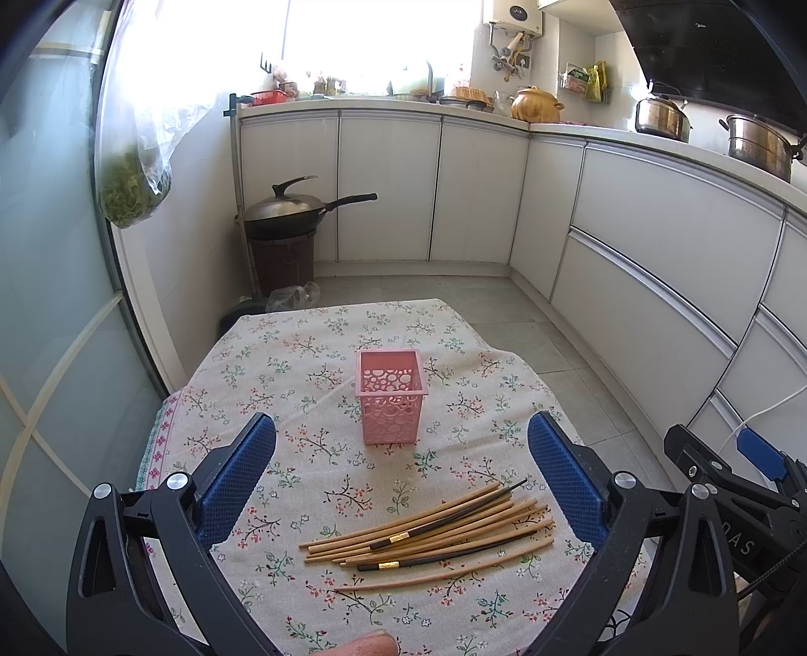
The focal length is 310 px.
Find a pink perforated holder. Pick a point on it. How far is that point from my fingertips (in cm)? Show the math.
Where the fingertips would meet: pixel (402, 410), depth ≈ 13.1 cm
Pink perforated holder: pixel (389, 395), depth ≈ 32.5 cm
Ahead = object depth - fingertip depth = 32.5 - 13.1 = 19.4 cm
Right of the fingertips ≈ -1.5 cm
Down from the fingertips ≈ 3.5 cm
Straight-line distance = sqrt(ahead^2 + right^2 + down^2) = sqrt(19.4^2 + (-1.5)^2 + 3.5^2) = 19.8 cm
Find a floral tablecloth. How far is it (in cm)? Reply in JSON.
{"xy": [262, 363], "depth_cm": 48.8}
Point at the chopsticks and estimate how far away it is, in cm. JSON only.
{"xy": [434, 537], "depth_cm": 27.6}
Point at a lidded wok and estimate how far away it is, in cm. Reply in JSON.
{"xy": [291, 207], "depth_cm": 90.5}
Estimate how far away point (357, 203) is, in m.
1.195
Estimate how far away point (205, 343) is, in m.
0.813
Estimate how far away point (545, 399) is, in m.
0.458
